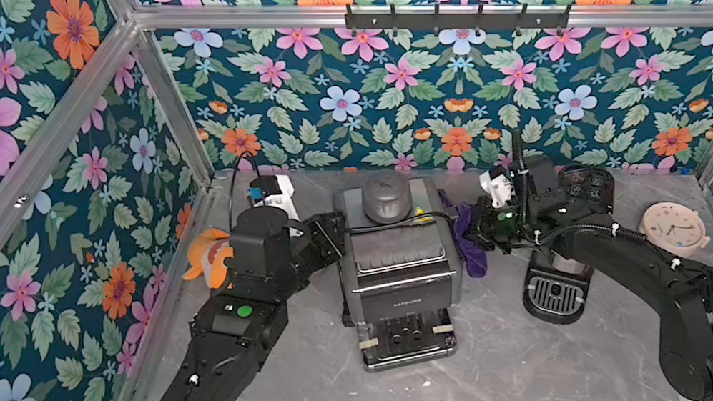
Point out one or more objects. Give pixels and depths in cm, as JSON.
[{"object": "black hook rail", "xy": [438, 21], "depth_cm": 93.3}]
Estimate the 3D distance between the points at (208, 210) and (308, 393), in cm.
51.8
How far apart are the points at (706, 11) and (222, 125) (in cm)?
100.3
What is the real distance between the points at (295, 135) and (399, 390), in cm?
61.4
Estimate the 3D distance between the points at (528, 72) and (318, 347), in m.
0.677
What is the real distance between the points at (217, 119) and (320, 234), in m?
0.615
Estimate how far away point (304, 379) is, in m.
0.917
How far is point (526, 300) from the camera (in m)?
1.000
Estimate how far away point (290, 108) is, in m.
1.122
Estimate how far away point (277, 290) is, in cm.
59.4
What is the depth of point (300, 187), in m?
1.211
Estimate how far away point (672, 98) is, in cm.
111.6
